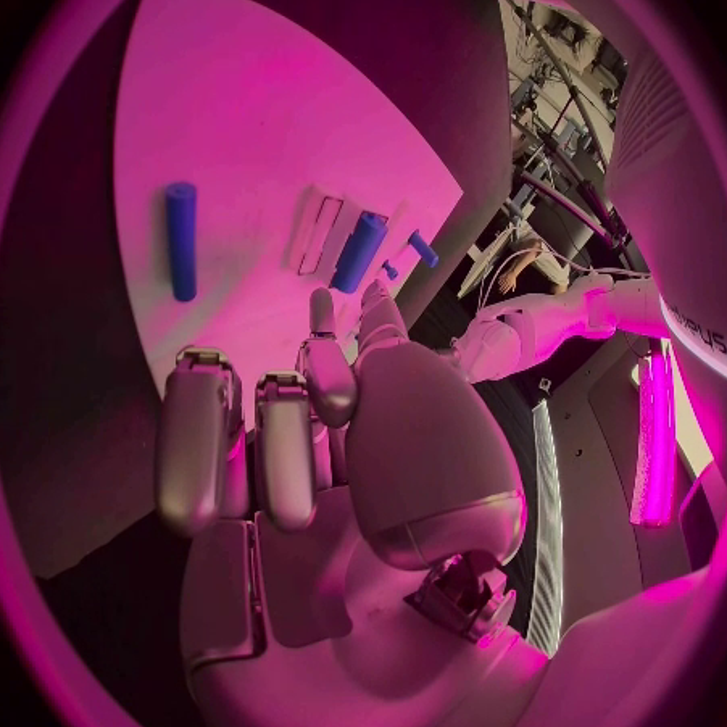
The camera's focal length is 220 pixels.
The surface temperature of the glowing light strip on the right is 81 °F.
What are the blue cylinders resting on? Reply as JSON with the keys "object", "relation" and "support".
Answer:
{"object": "blue cylinders", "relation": "on", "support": "table"}
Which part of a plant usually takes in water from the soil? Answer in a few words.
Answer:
The roots
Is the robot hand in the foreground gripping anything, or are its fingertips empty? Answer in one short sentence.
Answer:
Its fingertips look empty, with no object held between them.
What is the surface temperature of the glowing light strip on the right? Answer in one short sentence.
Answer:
The surface temperature of the light strip is 81 °F.
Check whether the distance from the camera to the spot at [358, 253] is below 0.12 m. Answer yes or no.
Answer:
no
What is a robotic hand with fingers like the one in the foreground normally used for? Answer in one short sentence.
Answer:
It is used for grasping and handling objects.
